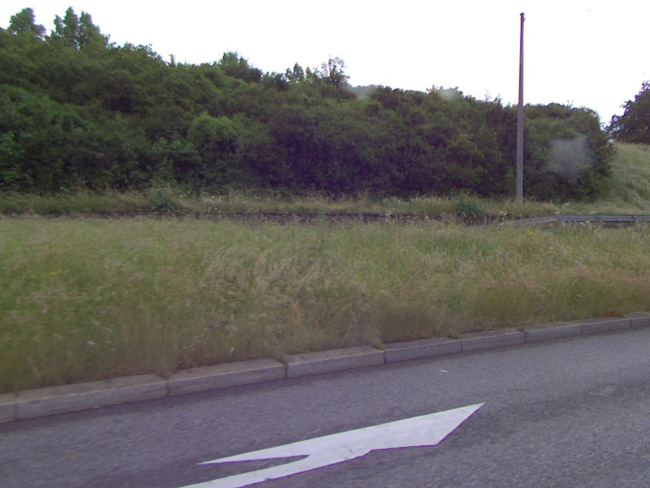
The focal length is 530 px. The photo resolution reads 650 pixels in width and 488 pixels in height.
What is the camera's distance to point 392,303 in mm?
6341

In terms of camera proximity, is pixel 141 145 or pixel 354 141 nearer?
pixel 141 145

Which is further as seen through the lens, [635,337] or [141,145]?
[141,145]

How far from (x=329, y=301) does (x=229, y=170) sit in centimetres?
1845

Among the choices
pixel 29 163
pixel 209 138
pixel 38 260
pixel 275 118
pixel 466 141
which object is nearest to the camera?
pixel 38 260

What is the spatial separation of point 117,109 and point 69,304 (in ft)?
69.2

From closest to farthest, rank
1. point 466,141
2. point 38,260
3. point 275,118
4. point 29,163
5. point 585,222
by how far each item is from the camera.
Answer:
point 38,260
point 585,222
point 29,163
point 275,118
point 466,141

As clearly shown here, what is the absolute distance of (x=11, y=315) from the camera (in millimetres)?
4771

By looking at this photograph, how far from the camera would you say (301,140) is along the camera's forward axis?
2557cm

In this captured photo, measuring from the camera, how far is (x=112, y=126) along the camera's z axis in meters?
21.5

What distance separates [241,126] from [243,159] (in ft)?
5.62

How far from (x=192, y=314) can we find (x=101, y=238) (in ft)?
10.6

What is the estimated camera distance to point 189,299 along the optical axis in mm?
5686

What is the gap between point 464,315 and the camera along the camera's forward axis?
6915 millimetres

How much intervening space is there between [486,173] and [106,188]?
20.5 metres

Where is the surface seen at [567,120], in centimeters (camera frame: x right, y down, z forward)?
(1654, -811, 3587)

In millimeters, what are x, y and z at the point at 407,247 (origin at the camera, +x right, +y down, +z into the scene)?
(1475, 54, 9449)

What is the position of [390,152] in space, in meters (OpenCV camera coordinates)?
(3.53, -4.71, 28.36)

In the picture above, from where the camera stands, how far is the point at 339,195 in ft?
84.7

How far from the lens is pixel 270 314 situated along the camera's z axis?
17.4 ft

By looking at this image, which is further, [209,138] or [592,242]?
[209,138]

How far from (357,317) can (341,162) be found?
2255cm

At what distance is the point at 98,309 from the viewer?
5151mm
